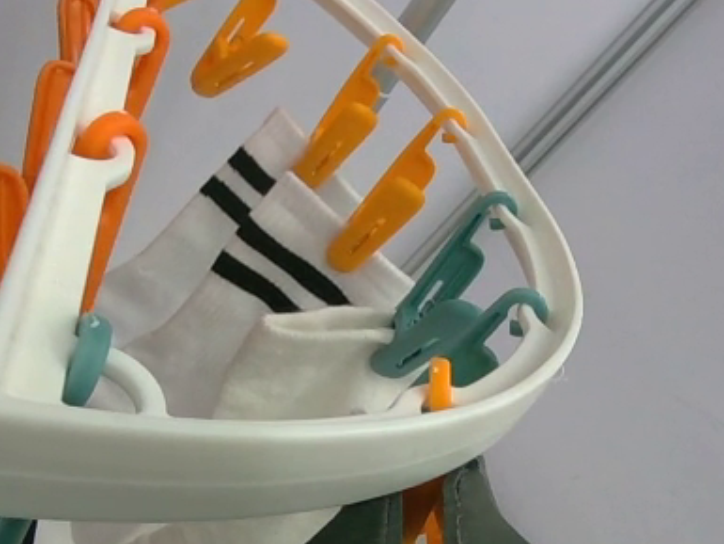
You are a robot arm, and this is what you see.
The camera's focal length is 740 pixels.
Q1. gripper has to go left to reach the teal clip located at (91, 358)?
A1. yes

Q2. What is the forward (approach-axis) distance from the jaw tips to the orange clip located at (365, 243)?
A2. I'd say 5.8 in.

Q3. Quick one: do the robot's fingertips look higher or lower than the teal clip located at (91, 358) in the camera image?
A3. In the camera image, the robot's fingertips appear lower than the teal clip located at (91, 358).

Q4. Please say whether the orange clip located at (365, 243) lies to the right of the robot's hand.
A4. no

